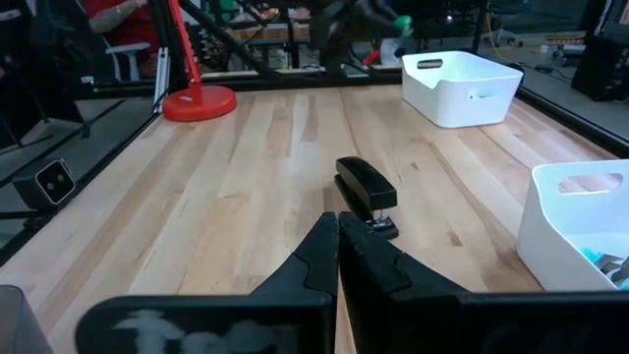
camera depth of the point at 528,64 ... 359.3 centimetres.
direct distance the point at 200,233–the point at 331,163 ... 19.8 centimetres.
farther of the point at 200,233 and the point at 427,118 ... The point at 427,118.
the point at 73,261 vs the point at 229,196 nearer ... The point at 73,261.
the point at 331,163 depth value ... 44.7 centimetres.
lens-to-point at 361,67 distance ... 76.0 centimetres.
